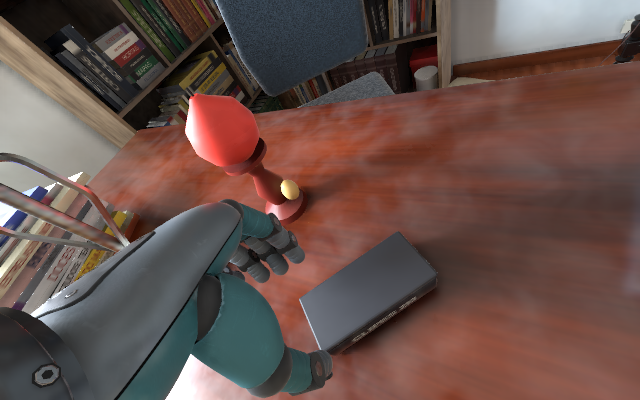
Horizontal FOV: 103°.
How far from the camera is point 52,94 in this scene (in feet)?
3.077

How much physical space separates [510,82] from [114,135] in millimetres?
1319

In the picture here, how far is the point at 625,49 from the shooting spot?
1011 mm

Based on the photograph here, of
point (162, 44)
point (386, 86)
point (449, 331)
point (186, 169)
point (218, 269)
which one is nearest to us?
point (218, 269)

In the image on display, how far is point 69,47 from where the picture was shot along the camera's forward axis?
80.6 centimetres

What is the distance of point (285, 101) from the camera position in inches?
68.87

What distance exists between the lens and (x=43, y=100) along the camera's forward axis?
958mm

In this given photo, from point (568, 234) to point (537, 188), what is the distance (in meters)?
0.048

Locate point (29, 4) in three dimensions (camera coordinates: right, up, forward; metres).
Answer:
(-1.030, 0.693, 0.899)

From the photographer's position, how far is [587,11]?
1124 millimetres

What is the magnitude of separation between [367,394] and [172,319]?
183 mm

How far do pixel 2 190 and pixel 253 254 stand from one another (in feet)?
0.617

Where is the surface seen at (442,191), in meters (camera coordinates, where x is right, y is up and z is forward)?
(0.128, 0.009, 0.265)

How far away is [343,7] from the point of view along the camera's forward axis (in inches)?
33.02

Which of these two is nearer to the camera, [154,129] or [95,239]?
[95,239]

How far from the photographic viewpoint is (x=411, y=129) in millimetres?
334

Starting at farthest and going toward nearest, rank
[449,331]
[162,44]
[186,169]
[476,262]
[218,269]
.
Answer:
[162,44] → [186,169] → [476,262] → [449,331] → [218,269]

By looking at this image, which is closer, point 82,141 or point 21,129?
point 21,129

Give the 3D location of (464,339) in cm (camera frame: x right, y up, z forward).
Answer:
(10.8, -10.4, 18.9)

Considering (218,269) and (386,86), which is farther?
(386,86)

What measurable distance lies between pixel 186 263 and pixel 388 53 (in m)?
1.461

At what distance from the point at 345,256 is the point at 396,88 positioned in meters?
1.381

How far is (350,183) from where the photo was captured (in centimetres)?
32.1
